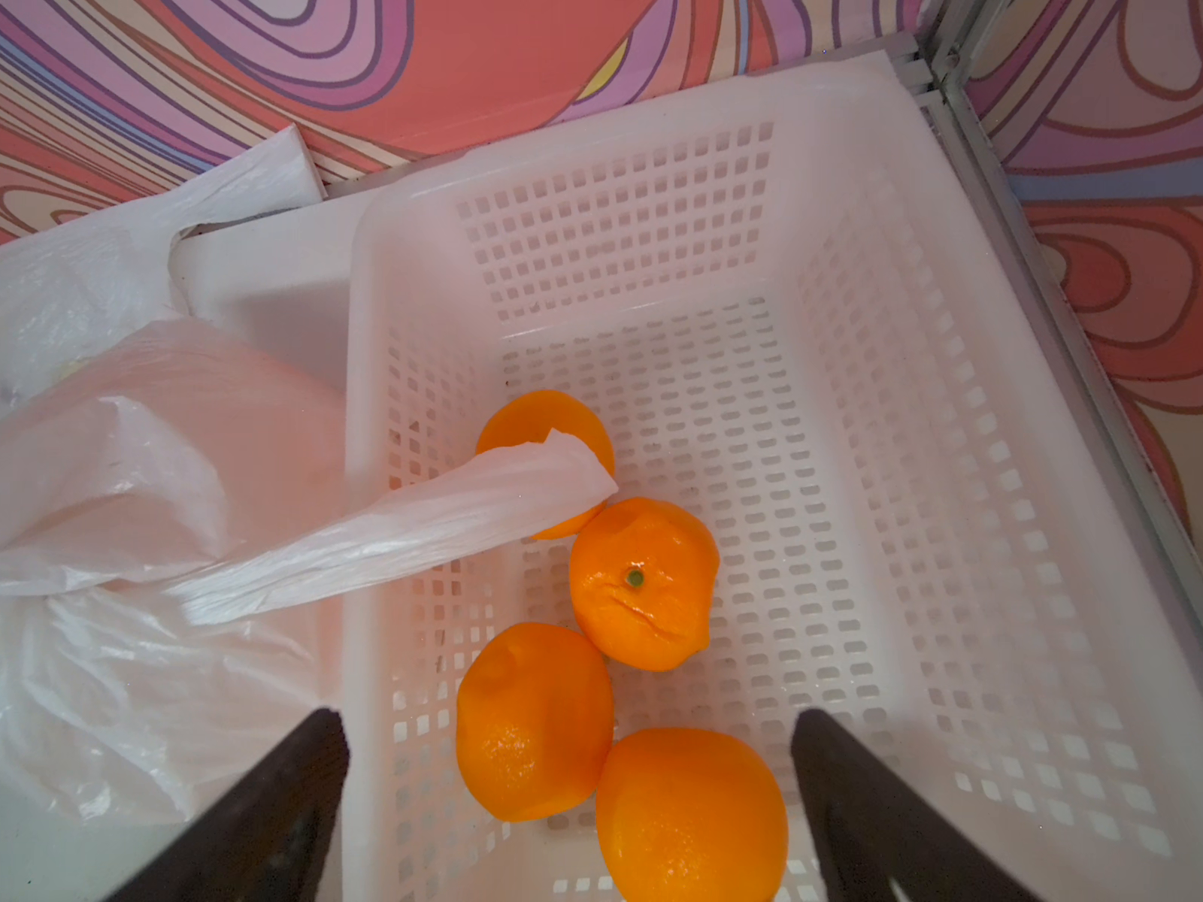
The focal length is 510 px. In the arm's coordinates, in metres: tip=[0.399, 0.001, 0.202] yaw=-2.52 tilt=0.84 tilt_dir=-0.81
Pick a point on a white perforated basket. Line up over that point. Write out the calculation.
White perforated basket: at (650, 194)
Going straight down, the gripper lands at: (621, 687)
Offset right in the picture ~ 0.028 m
Offset up in the picture ~ 0.232 m
Picture right, in the arm's axes = (cos(yaw), sin(yaw)) = (cos(-2.52), sin(-2.52)) = (-0.813, -0.582)
Picture up, in the arm's axes = (-sin(yaw), cos(yaw)) = (0.582, -0.813)
Move = offset right * picture right + offset up * picture up = 0.028 * (-0.813, -0.582) + 0.232 * (0.582, -0.813) = (0.112, -0.205) m
Target = tip + move = (0.399, 0.001) + (0.112, -0.205) = (0.511, -0.204) m
Length of the move = sqrt(0.112**2 + (-0.205)**2) = 0.234 m
Lined up already (within 0.02 m)? 0.234 >= 0.02, so no
